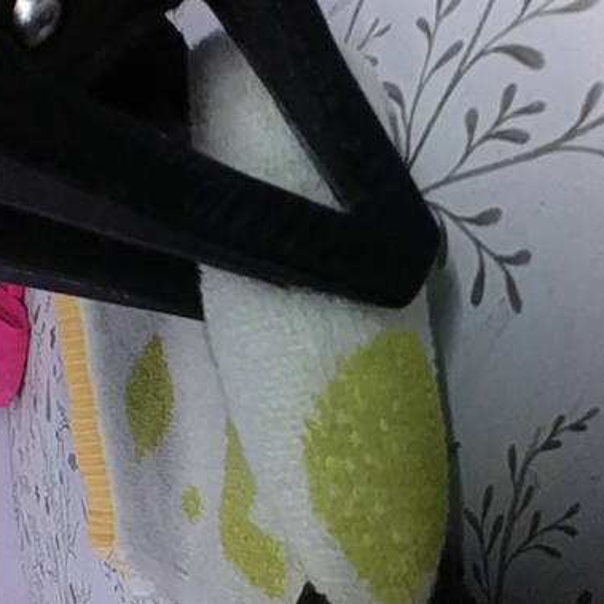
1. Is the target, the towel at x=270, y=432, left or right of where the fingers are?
For the towel at x=270, y=432, it's left.
